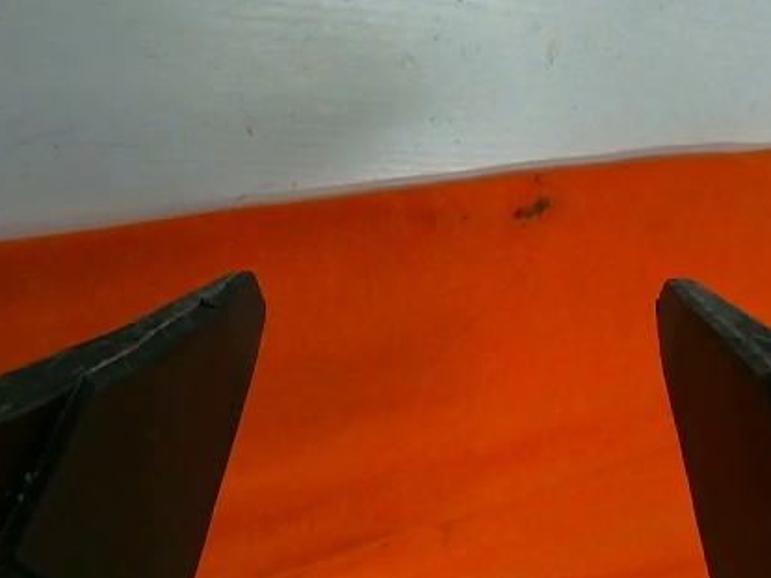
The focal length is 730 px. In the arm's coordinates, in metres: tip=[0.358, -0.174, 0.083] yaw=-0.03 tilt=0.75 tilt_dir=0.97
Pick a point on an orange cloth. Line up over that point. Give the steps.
Orange cloth: pixel (456, 469)
Where the gripper would land: (364, 216)
Gap right in the image: about 0.027 m
Gap up in the image: about -0.089 m
Image right, in the arm's axes = (cos(yaw), sin(yaw)) = (cos(-0.03), sin(-0.03)) = (1.000, -0.030)
Image up, in the arm's axes = (-sin(yaw), cos(yaw)) = (0.030, 1.000)
Move = gap right * image right + gap up * image up = 0.027 * (1.000, -0.030) + (-0.089) * (0.030, 1.000) = (0.024, -0.090) m
Goal = tip + move = (0.358, -0.174) + (0.024, -0.090) = (0.382, -0.264) m
Distance to move = sqrt(0.024^2 + (-0.090)^2) = 0.093 m
Lined up before moving (within 0.02 m)? 0.093 >= 0.02, so no
